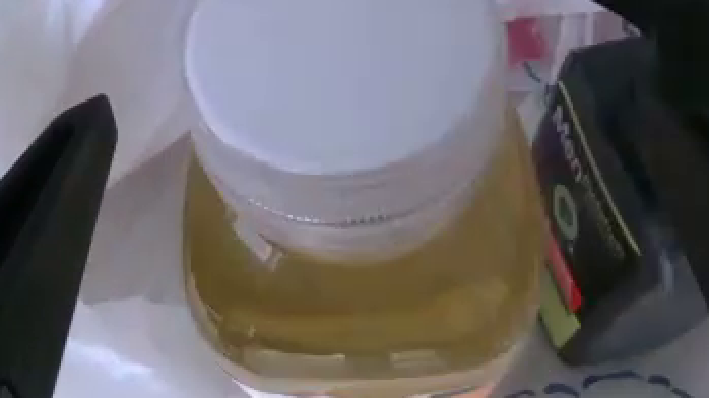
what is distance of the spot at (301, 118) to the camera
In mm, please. 84mm
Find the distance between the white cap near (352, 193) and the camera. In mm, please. 83mm
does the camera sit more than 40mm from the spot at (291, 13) yes
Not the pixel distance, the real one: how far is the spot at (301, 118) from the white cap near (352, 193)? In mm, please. 12mm
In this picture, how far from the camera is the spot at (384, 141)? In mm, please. 83mm
